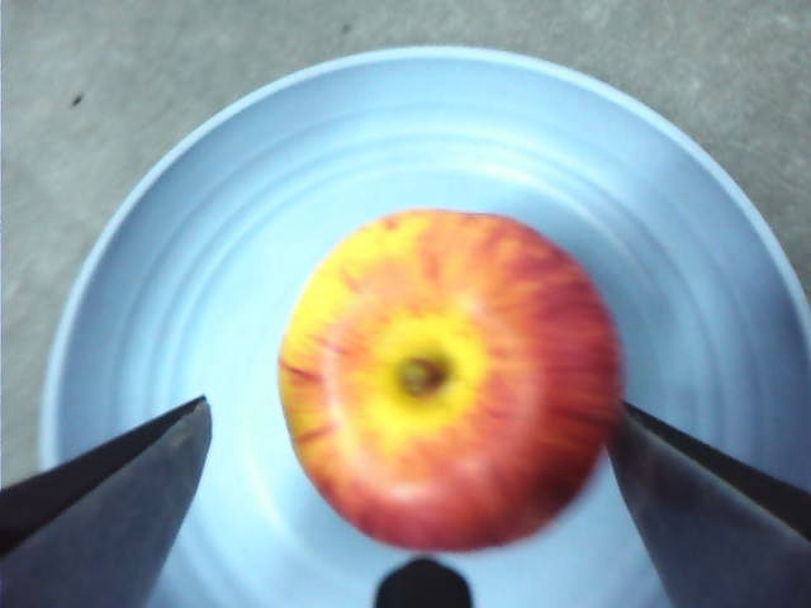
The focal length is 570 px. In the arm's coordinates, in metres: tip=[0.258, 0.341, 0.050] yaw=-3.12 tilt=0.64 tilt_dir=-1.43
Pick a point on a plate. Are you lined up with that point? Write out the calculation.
Plate: at (193, 278)
Going straight down, the gripper lands at: (415, 412)
Offset right in the picture ≈ -0.077 m
Offset up in the picture ≈ 0.047 m
Picture right, in the arm's axes = (cos(yaw), sin(yaw)) = (cos(-3.12), sin(-3.12)) = (-1.000, -0.022)
Picture up, in the arm's axes = (-sin(yaw), cos(yaw)) = (0.022, -1.000)
Move = offset right × picture right + offset up × picture up = -0.077 × (-1.000, -0.022) + 0.047 × (0.022, -1.000) = (0.078, -0.045) m
New position = tip + move = (0.258, 0.341) + (0.078, -0.045) = (0.336, 0.296) m
Length of the move = √(0.078² + (-0.045)²) = 0.090 m
Lined up (within 0.02 m)? 0.090 ≥ 0.02, so no
